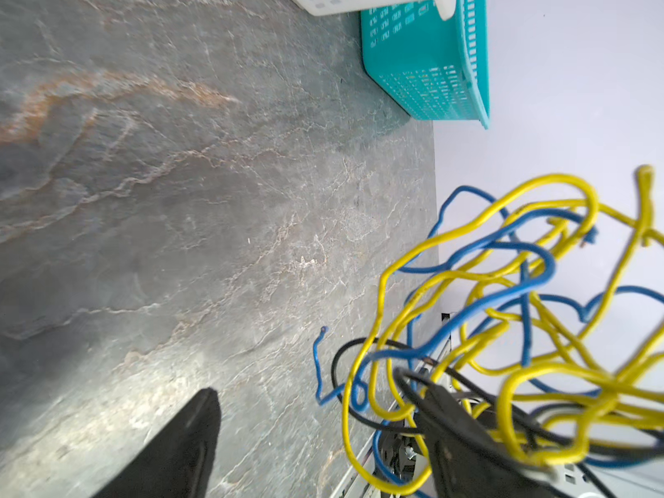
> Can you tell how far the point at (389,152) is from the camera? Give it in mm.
376mm
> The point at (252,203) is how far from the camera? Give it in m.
0.180m
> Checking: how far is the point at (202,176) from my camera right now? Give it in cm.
15.0cm
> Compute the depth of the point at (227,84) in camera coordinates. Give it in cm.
16.4cm
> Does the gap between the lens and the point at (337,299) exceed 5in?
yes
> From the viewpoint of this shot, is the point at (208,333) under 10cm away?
no
